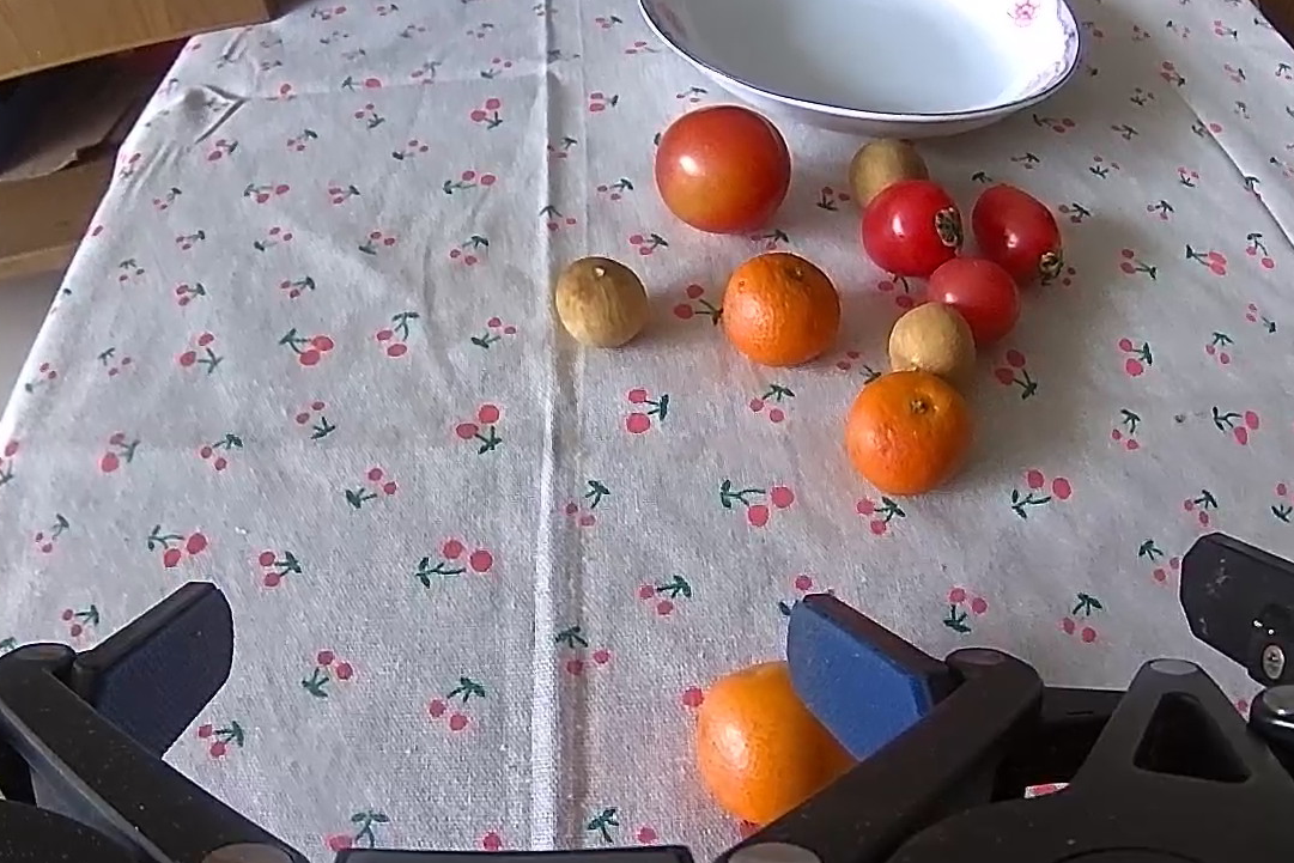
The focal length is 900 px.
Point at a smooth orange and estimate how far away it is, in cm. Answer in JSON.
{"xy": [907, 432], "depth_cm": 20.7}
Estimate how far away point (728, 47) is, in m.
0.342
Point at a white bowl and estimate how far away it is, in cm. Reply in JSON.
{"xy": [861, 22], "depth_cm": 35.2}
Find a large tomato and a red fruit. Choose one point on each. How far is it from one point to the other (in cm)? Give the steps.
Large tomato: at (721, 168), depth ≈ 26.3 cm
Red fruit: at (913, 226), depth ≈ 24.3 cm
Difference in the image plane ≈ 5.8 cm
Depth difference = 26.3 - 24.3 = 2.0 cm
Total distance = √(difference in the image plane² + depth difference²) = √(5.8² + 2.0²) = 6.1 cm
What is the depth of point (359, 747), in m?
0.200
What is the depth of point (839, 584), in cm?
21.0
